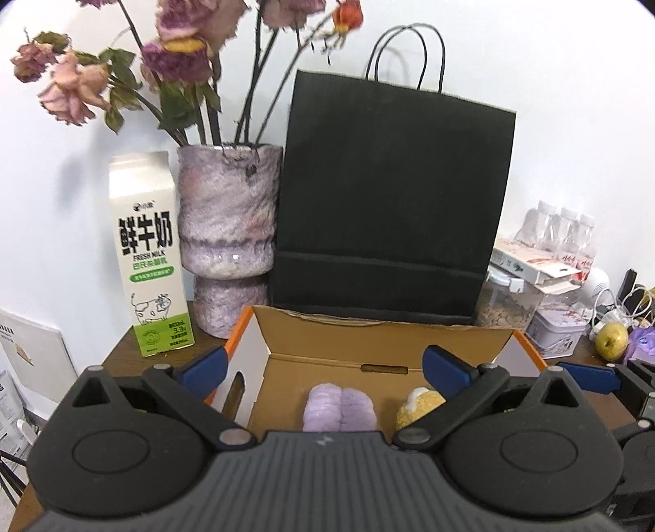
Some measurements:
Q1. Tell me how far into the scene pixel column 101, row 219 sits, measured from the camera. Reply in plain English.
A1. The z-distance from the camera to pixel column 101, row 219 is 16 inches.

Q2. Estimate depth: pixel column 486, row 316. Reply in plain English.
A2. The camera depth at pixel column 486, row 316 is 14 inches.

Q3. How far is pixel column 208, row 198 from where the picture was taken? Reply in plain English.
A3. The distance between the lens and pixel column 208, row 198 is 11 inches.

